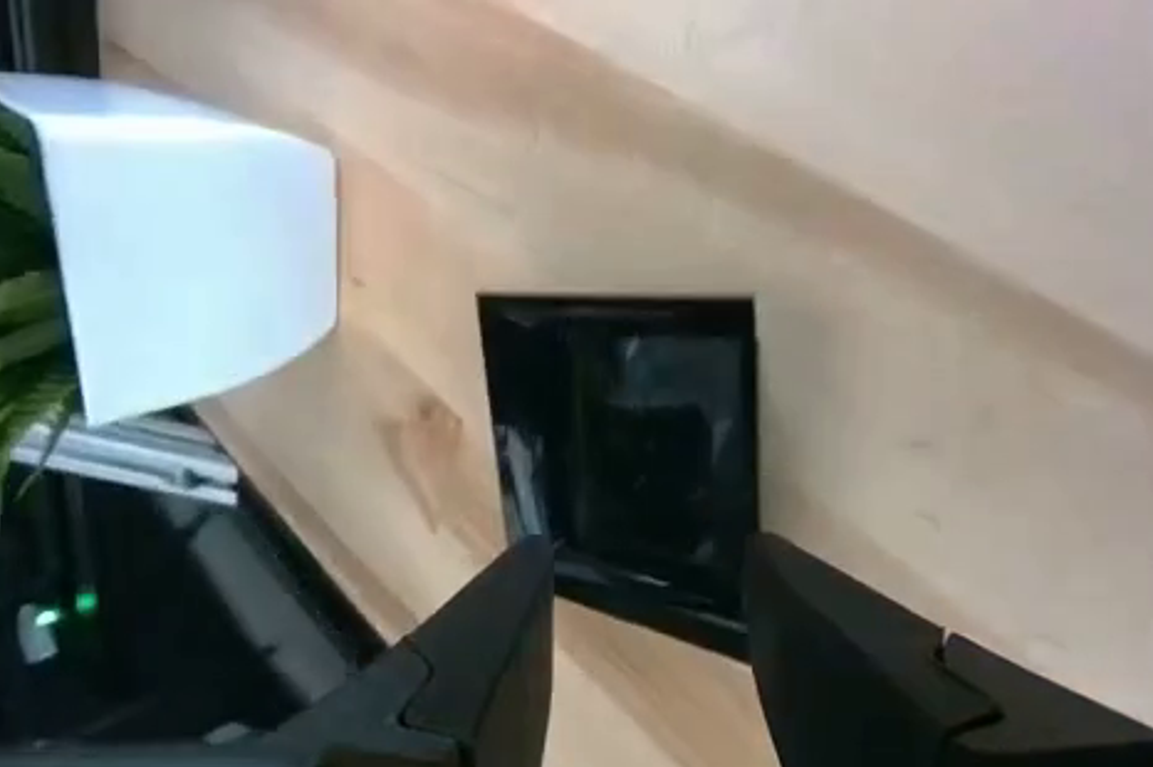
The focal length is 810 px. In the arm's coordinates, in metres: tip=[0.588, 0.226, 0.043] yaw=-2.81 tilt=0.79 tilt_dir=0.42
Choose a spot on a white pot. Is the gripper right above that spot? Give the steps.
White pot: pixel (189, 194)
Where the gripper would land: (824, 481)
Offset right in the image ≈ -0.131 m
Offset up in the image ≈ 0.039 m
Image right, in the arm's axes = (cos(yaw), sin(yaw)) = (cos(-2.81), sin(-2.81)) = (-0.946, -0.326)
Image up, in the arm's axes = (-sin(yaw), cos(yaw)) = (0.326, -0.946)
Move = offset right × image right + offset up × image up = -0.131 × (-0.946, -0.326) + 0.039 × (0.326, -0.946) = (0.137, 0.006) m
Goal = tip + move = (0.588, 0.226) + (0.137, 0.006) = (0.725, 0.232) m
Distance to move = √(0.137² + 0.006²) = 0.137 m
Lined up (within 0.02 m)? 0.137 ≥ 0.02, so no
